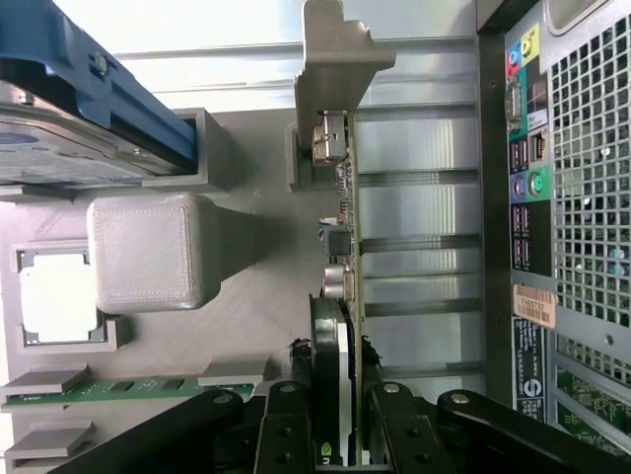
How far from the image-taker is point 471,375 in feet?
0.786

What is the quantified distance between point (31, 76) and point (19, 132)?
3.5 centimetres

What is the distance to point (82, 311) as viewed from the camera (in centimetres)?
21.8

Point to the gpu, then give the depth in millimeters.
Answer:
(334, 345), 126 millimeters

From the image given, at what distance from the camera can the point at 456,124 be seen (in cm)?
23.5

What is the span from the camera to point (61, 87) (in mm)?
93

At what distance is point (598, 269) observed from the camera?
0.153 metres

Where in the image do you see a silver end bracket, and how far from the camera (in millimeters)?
[330, 58], 97 millimeters

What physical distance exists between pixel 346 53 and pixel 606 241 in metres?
0.126

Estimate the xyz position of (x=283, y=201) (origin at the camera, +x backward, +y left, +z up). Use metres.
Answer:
(-0.233, 0.019, 0.024)

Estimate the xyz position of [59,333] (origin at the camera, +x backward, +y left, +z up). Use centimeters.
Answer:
(-21.9, 14.5, -5.2)

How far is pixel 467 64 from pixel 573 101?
8.5 centimetres

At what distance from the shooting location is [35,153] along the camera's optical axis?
0.137 metres

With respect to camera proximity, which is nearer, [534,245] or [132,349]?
[534,245]

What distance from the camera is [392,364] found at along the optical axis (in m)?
0.240

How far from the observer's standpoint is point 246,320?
235 mm

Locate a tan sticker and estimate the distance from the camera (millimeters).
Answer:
[533, 305], 199 millimeters

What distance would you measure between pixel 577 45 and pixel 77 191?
264mm

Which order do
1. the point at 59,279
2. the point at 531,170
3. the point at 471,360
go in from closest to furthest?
the point at 531,170 → the point at 59,279 → the point at 471,360

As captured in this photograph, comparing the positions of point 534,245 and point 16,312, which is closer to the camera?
point 534,245
